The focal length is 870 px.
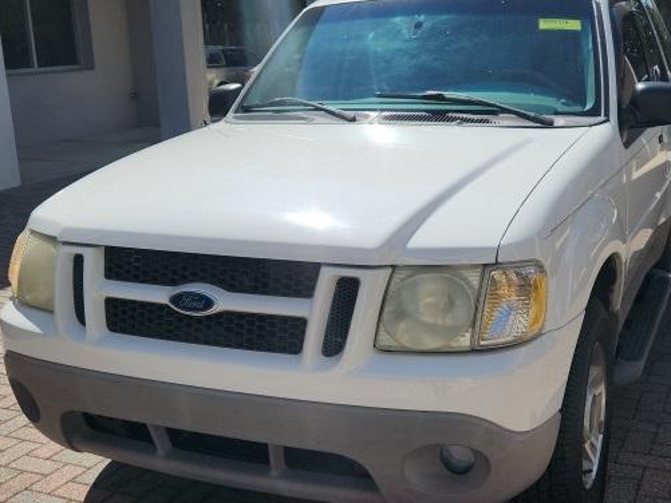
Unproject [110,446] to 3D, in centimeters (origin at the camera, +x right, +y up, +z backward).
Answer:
(-76, -65, -297)

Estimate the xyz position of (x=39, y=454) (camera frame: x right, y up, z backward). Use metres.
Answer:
(-1.32, -0.91, -3.95)

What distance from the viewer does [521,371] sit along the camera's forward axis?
248cm

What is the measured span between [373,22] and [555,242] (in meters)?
2.03

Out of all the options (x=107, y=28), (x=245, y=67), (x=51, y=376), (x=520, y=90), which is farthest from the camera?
(x=245, y=67)

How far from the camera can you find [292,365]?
2525mm

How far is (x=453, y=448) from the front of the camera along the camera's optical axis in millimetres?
2554

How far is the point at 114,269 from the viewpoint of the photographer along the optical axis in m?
2.83

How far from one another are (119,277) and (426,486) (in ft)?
3.81

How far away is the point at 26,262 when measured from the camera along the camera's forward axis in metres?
3.13

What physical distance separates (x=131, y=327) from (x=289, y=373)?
0.60m

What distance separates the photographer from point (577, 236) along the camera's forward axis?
9.34ft

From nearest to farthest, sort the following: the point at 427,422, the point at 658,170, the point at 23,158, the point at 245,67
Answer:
1. the point at 427,422
2. the point at 658,170
3. the point at 23,158
4. the point at 245,67

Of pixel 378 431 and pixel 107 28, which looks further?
pixel 107 28

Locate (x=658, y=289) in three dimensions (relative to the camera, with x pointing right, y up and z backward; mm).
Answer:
(1895, -224, -5102)

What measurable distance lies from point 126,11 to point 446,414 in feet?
50.7

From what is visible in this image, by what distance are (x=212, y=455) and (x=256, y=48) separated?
22.0 metres

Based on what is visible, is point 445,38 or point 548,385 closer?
point 548,385

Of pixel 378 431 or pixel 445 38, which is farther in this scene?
pixel 445 38

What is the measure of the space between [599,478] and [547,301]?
3.29ft

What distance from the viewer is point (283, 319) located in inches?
101

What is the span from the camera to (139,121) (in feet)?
55.8

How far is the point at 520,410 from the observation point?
8.15 ft
